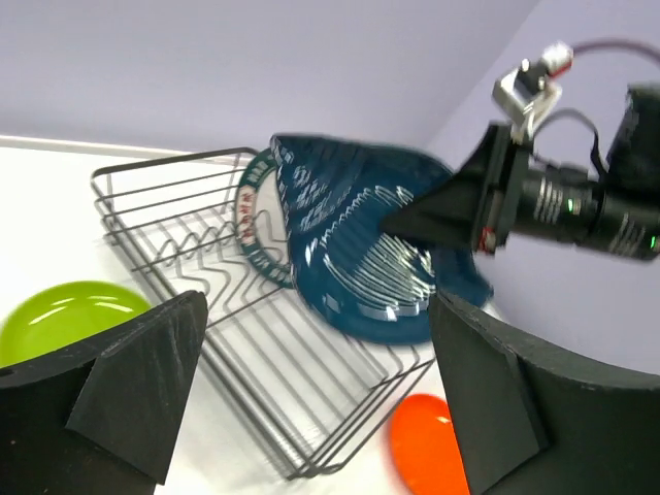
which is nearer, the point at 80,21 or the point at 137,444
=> point at 137,444
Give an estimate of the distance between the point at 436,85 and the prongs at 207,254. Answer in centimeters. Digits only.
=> 61.1
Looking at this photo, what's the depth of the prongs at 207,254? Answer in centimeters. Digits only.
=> 57.5
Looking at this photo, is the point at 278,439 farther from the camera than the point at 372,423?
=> No
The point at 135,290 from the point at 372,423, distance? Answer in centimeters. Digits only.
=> 34.4
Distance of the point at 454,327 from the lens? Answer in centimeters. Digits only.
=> 12.2
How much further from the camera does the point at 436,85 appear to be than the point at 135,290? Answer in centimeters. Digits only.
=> 37.3
